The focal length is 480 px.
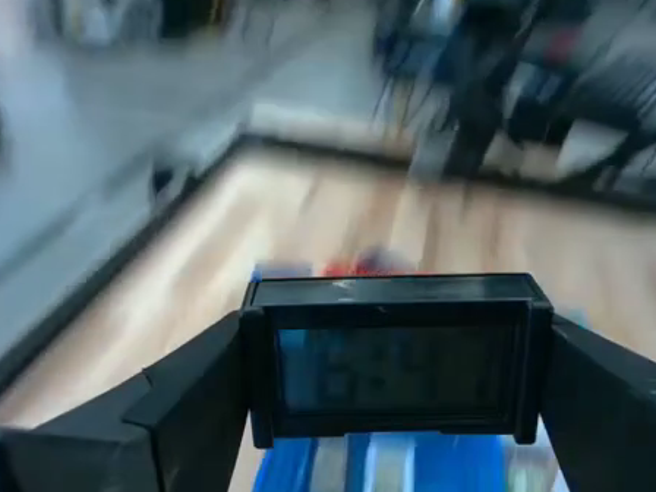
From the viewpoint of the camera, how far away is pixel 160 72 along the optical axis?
374.2 centimetres

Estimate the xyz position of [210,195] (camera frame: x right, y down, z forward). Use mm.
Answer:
(-164, -71, 673)

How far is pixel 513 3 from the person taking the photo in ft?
1.501

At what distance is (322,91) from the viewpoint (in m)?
3.402

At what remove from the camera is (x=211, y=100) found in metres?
3.326

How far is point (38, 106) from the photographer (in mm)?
3105

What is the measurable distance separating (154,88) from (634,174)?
11.124 feet

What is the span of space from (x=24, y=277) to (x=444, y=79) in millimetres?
1822

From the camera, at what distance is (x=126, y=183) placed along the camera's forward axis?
7.775ft

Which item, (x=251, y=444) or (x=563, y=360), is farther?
(x=251, y=444)

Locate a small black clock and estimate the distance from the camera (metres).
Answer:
(391,362), 0.092 metres

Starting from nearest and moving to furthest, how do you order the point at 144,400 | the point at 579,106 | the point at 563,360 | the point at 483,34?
1. the point at 144,400
2. the point at 563,360
3. the point at 483,34
4. the point at 579,106

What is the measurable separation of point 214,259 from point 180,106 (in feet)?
9.708

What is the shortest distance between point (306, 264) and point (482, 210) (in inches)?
11.29

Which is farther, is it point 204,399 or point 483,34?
point 483,34

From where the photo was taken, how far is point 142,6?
411.0cm

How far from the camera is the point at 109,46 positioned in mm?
4219

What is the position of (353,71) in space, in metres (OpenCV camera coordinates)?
(0.213, -1.431, 3.867)
